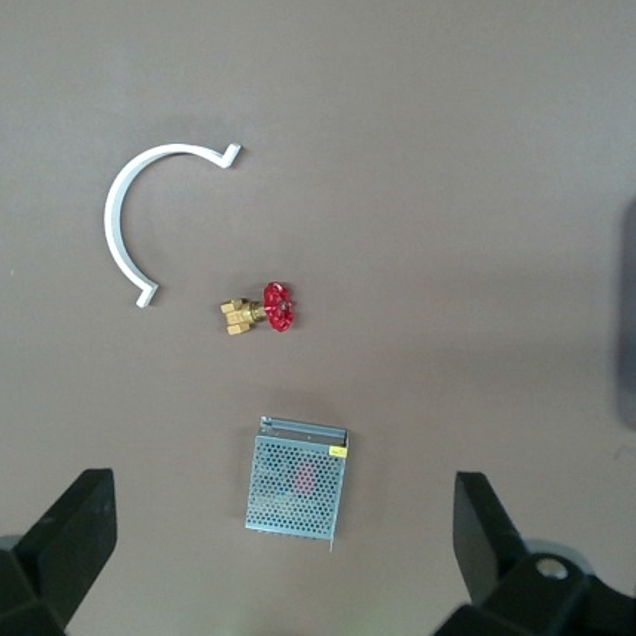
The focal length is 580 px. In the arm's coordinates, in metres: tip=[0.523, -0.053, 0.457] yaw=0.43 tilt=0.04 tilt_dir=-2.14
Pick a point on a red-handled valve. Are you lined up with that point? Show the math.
Red-handled valve: at (245, 313)
Going straight down, the gripper lands at: (324, 297)
Error right in the image ~ -0.083 m
Error up in the image ~ -0.013 m
Image right, in the arm's axes = (cos(yaw), sin(yaw)) = (cos(0.43), sin(0.43)) = (0.909, 0.417)
Image up, in the arm's axes = (-sin(yaw), cos(yaw)) = (-0.417, 0.909)
Move = error right * image right + error up * image up = -0.083 * (0.909, 0.417) + (-0.013) * (-0.417, 0.909) = (-0.070, -0.046) m
Goal = tip + move = (0.523, -0.053) + (-0.070, -0.046) = (0.453, -0.099) m
Distance to move = sqrt((-0.070)**2 + (-0.046)**2) = 0.084 m
Lined up (within 0.02 m)? 0.084 >= 0.02, so no
